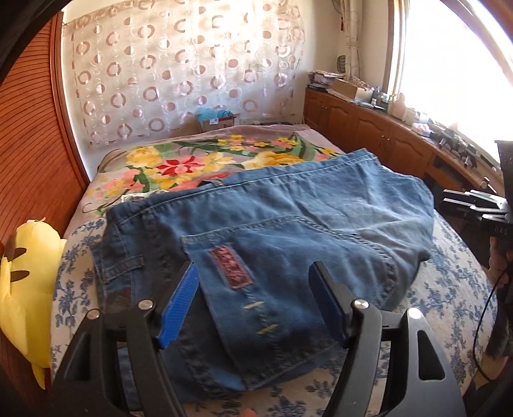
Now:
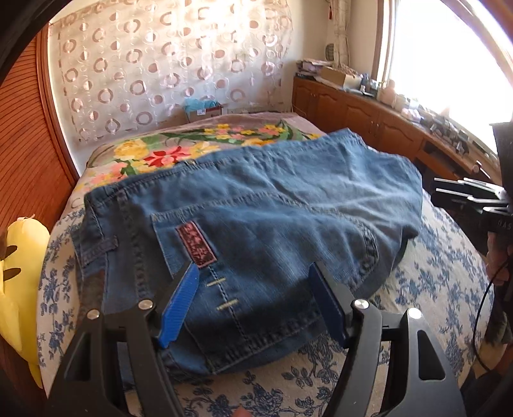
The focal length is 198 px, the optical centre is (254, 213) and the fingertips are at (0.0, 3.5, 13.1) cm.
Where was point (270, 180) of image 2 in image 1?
[295, 202]
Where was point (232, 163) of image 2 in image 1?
[259, 185]
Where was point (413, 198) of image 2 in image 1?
[426, 221]
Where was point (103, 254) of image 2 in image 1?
[127, 272]
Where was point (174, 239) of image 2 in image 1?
[208, 261]
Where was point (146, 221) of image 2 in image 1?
[176, 242]
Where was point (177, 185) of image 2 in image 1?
[206, 207]
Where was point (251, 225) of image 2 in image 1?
[286, 252]
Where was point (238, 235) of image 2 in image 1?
[275, 262]
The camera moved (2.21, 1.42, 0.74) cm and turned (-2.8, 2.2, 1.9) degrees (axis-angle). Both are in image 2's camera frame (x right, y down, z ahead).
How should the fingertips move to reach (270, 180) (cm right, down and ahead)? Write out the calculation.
Match in image 1: (295, 202)
Lens distortion: small
With the camera's turn undone = (295, 202) rotated by (2.8, -2.2, -1.9) degrees = (287, 191)
Shift in x = 287 - 270 = 17 px
Pixels from centre = 287 - 254 = 33 px
Depth = (focal length × move right - pixels from centre × move ahead) / shift = (198 × 2.21 - 33 × 0.74) / 17 = (437.58 - 24.42) / 17 = 413.16 / 17 = 24.3 cm
Right of the camera = (x - centre x) × depth / focal length = (270 - 254) × 24.3 / 198 = 2.0 cm
Down from the camera = (y - centre y) × depth / focal length = (180 - 213) × 24.3 / 198 = -4.0 cm
Offset = (right, down, depth) - fingertips = (2.0, -4.0, 24.3) - (0.0, 3.5, 13.1) = (2.0, -7.5, 11.2) cm
Between the fingers? no
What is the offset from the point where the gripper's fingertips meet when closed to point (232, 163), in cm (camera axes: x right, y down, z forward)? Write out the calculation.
Match in image 1: (259, 185)
Lens distortion: too large to triangulate
Depth by eye ≈ 23.8 cm
Right of the camera ≈ -2.7 cm
Down from the camera ≈ -6.2 cm
Offset = (right, down, depth) - fingertips = (-2.7, -6.2, 23.8) - (0.0, 3.5, 13.1) = (-2.7, -9.7, 10.7) cm
Between the fingers? no
